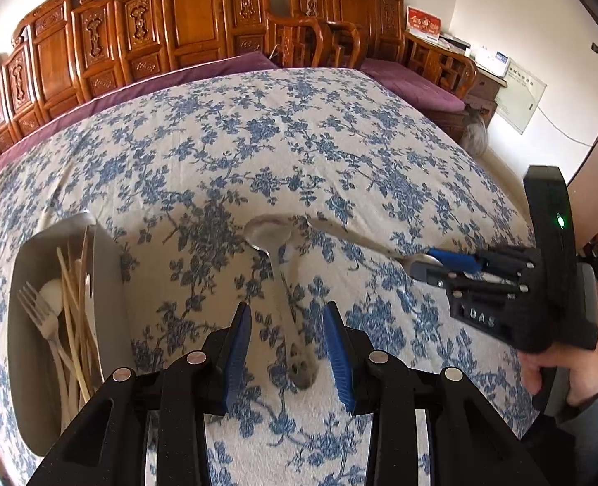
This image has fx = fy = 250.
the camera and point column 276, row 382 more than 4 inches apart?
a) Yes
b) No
a) Yes

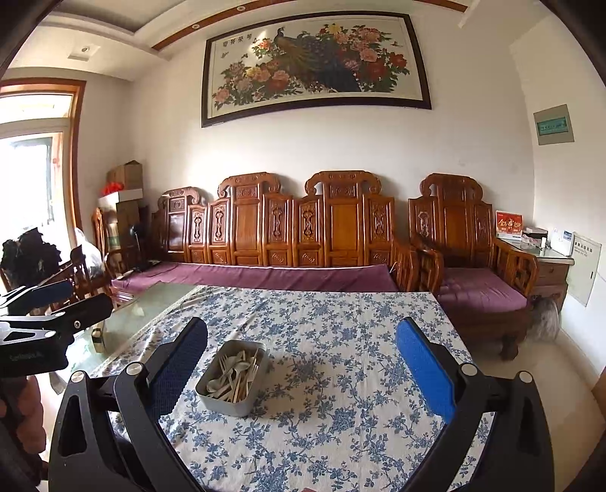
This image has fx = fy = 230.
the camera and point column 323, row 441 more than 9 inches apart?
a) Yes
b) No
a) Yes

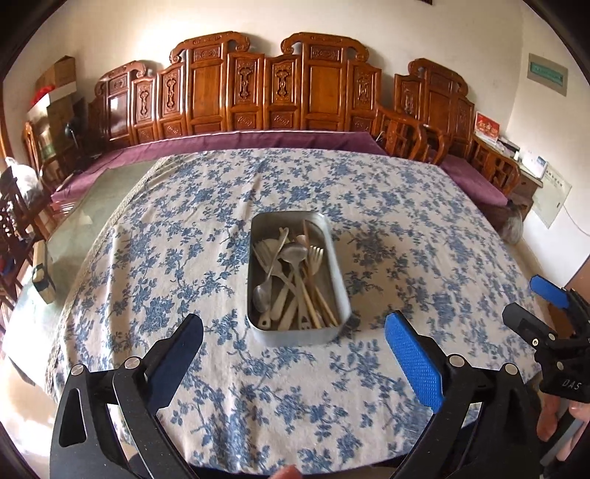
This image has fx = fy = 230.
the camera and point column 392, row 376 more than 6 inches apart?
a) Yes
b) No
a) Yes

